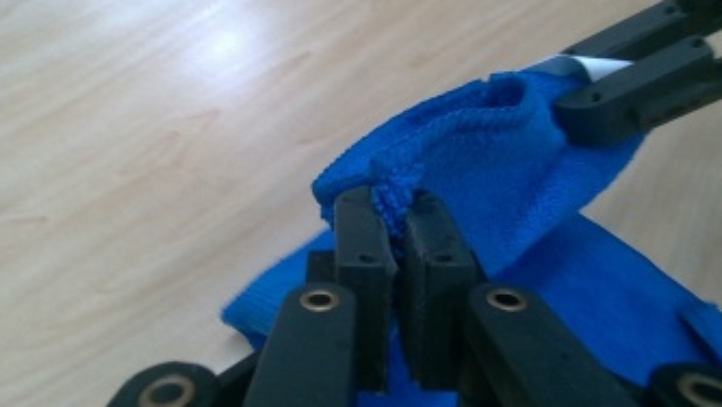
The photo places the white tag seen at (592,66) at a depth of 139 mm.
The range from the camera to the spot at pixel (300,165) is 237 mm.
The photo places the spot at pixel (129,176) at a depth of 224 mm.
Between the spot at pixel (493,11) and the cloth seen at (482,167), the nearer to the camera turns out to be the cloth seen at (482,167).
